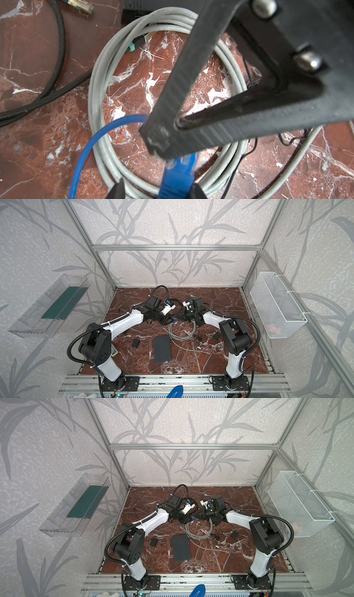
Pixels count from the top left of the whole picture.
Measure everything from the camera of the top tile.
Teleop question: on the wrist feed, do I drive up or down to aim at the grey coil at x=99, y=81? up
How close are the fingertips to the plug at x=172, y=189, distance-wise? 0.012 m
Does the grey coil at x=99, y=81 lie left or right of the jaws? left
